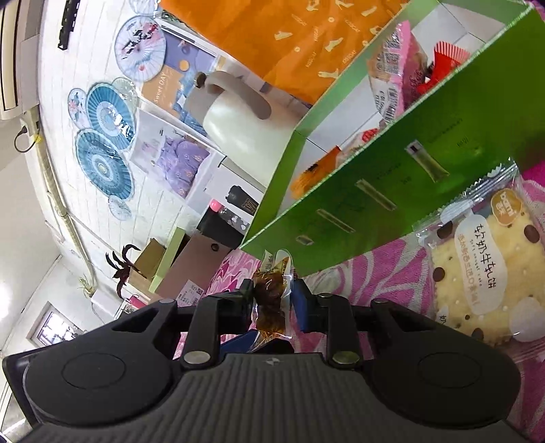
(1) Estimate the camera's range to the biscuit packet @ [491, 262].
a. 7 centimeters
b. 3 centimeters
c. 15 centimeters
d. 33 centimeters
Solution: a. 7 centimeters
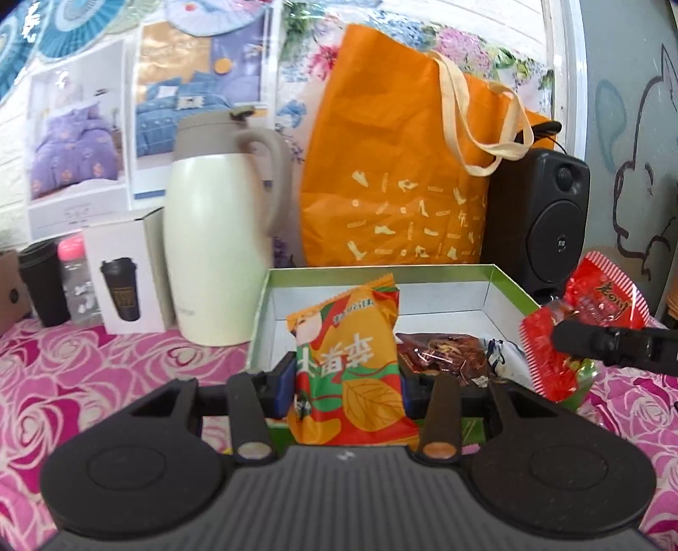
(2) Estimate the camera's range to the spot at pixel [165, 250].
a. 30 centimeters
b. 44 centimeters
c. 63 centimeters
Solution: a. 30 centimeters
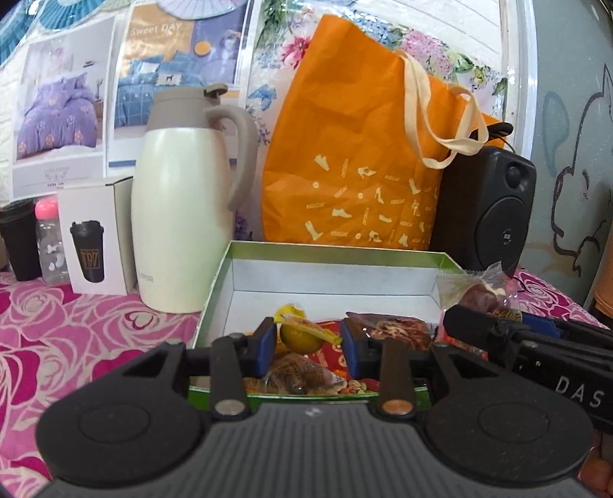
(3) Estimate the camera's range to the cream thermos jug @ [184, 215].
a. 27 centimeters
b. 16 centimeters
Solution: a. 27 centimeters
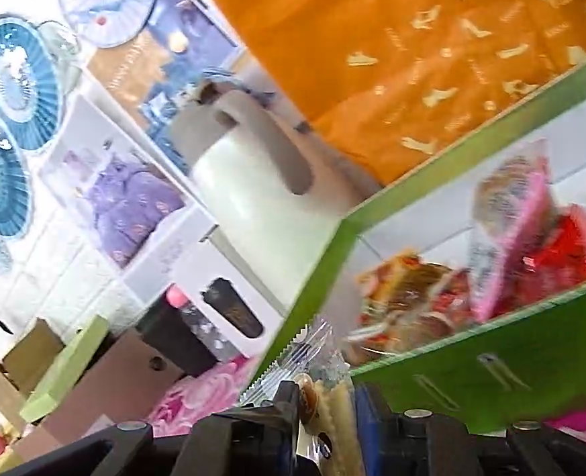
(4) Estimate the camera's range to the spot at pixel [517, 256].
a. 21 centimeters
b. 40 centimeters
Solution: a. 21 centimeters
